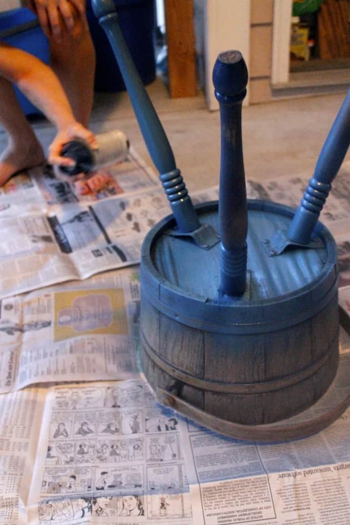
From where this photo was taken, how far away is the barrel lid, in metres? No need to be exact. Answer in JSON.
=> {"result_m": 1.4}
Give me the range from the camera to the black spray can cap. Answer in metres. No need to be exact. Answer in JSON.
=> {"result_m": 1.5}
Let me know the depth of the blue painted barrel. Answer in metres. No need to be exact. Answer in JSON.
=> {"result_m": 1.3}
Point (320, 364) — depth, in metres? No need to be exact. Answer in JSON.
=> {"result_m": 1.4}
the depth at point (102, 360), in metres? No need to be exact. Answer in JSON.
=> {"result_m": 1.5}
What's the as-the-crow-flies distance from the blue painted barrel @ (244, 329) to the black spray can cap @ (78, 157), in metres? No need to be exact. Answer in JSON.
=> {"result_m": 0.4}
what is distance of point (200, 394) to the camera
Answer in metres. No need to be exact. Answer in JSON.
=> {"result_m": 1.4}
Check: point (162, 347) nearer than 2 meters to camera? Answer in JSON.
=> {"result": true}
